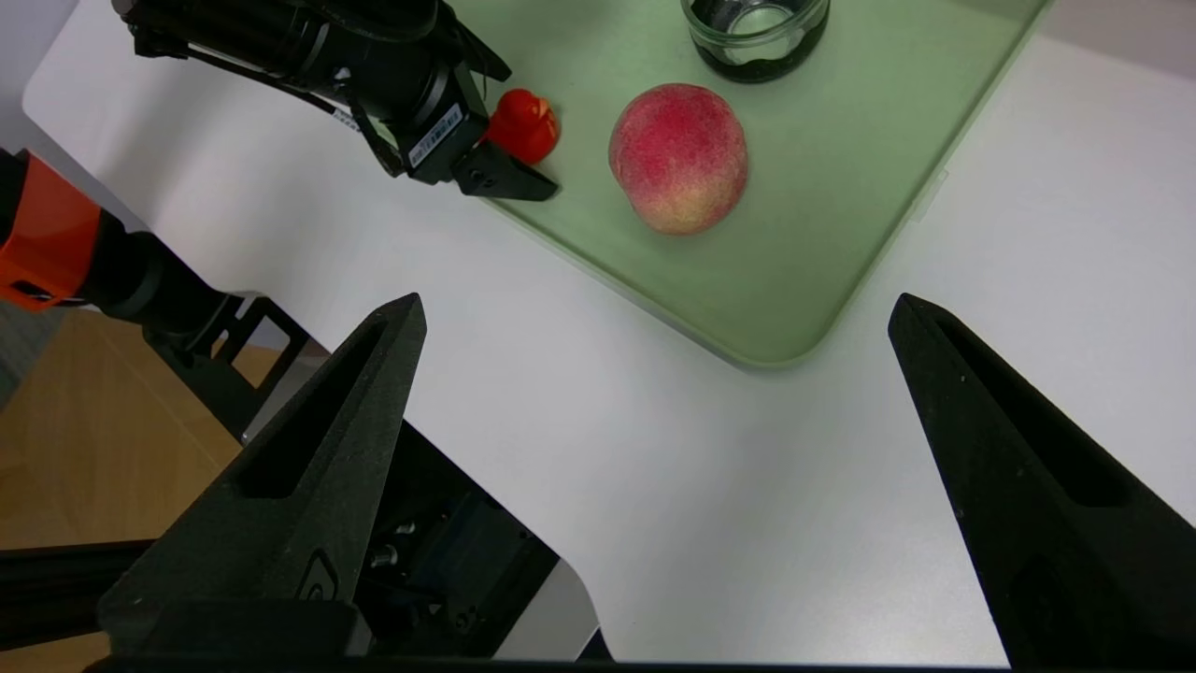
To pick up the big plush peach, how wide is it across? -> 0.066 metres
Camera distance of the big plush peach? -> 0.286 metres
